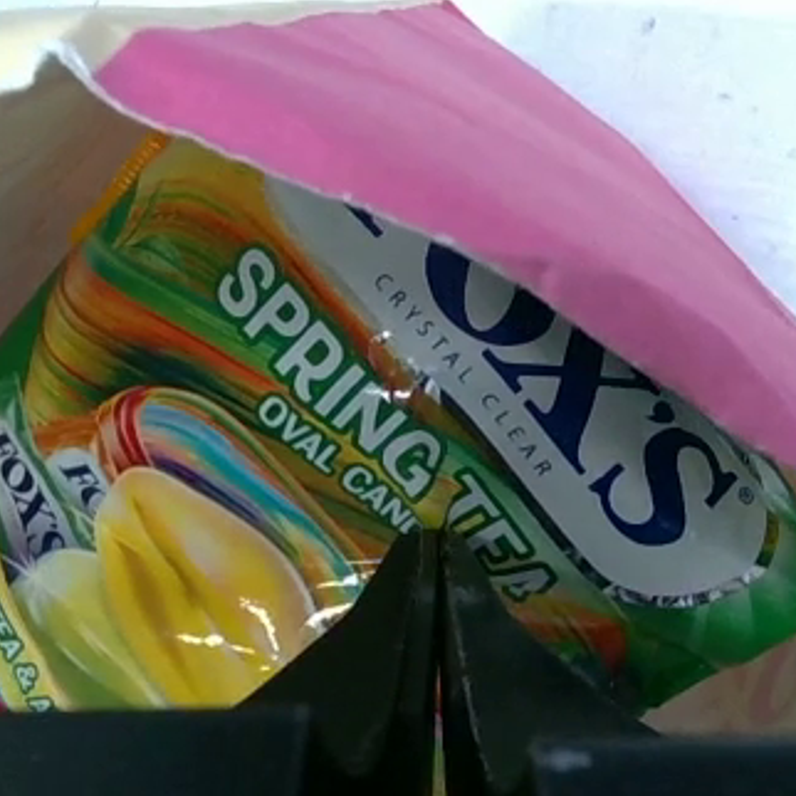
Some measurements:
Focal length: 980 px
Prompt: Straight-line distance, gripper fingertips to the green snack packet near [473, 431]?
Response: Estimated at 2 cm.

